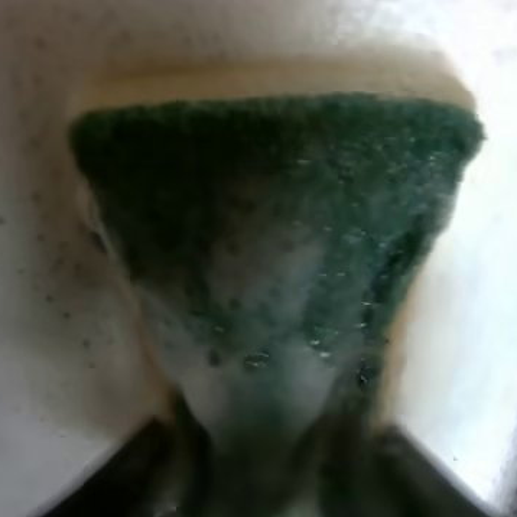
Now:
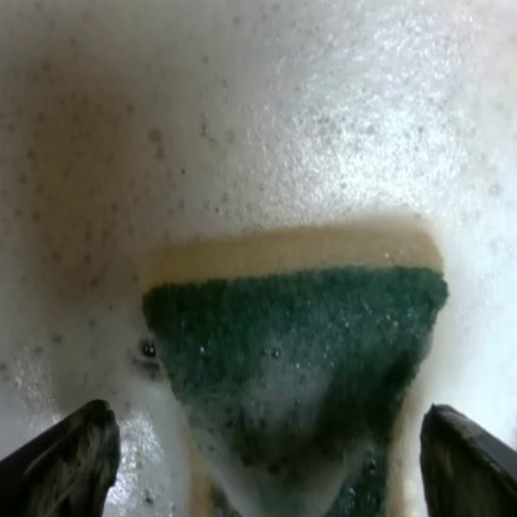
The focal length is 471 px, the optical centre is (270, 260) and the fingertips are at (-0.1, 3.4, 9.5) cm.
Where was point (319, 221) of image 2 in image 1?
[309, 52]
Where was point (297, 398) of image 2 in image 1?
[280, 271]
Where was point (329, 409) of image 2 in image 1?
[321, 290]
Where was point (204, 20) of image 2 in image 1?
out of view
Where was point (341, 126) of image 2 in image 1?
out of view
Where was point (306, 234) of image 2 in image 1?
[293, 63]
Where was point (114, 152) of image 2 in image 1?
out of view
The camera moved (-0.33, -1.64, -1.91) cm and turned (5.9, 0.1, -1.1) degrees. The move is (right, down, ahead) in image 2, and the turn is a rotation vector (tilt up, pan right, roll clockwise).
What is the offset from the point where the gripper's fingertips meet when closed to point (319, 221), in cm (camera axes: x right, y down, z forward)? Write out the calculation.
Match in image 1: (309, 52)
Lens distortion: small
Without the rotation = (309, 52) rotated by (-5.9, -0.1, 1.1) degrees = (310, 108)
Disparity in y = 108 - 221 = -113 px
Pixels from centre = 108 - 260 = -152 px
Depth = (focal length · move down - pixels from centre · move ahead) / disparity = (471 · (-1.64) - (-152) · (-1.91)) / (-113) = (-772.44 - 290.32) / (-113) = -1062.76 / (-113) = 9.4 cm
Right of the camera = (x - centre x) · depth / focal length = (319 - 270) · 9.4 / 471 = 1.0 cm
Down from the camera = (y - centre y) · depth / focal length = (221 - 260) · 9.4 / 471 = -0.8 cm
From the fingertips = (right, down, depth) - fingertips = (1.0, -0.8, 9.4) - (-0.1, 3.4, 9.5) = (1.1, -4.2, -0.1) cm
Would closing now pinch that exact spot? no
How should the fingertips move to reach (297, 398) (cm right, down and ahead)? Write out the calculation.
Match in image 1: (280, 271)
Lens distortion: small
Without the rotation = (280, 271) rotated by (-5.9, -0.1, 1.1) degrees = (279, 320)
Disparity in y = 320 - 398 = -78 px
Pixels from centre = 320 - 260 = 60 px
Depth = (focal length · move down - pixels from centre · move ahead) / disparity = (471 · (-1.64) - 60 · (-1.91)) / (-78) = (-772.44 - (-114.6)) / (-78) = -657.84 / (-78) = 8.4 cm
Right of the camera = (x - centre x) · depth / focal length = (297 - 270) · 8.4 / 471 = 0.5 cm
Down from the camera = (y - centre y) · depth / focal length = (398 - 260) · 8.4 / 471 = 2.5 cm
From the fingertips = (right, down, depth) - fingertips = (0.5, 2.5, 8.4) - (-0.1, 3.4, 9.5) = (0.6, -0.9, -1.1) cm
Would closing now pinch that exact spot? maybe
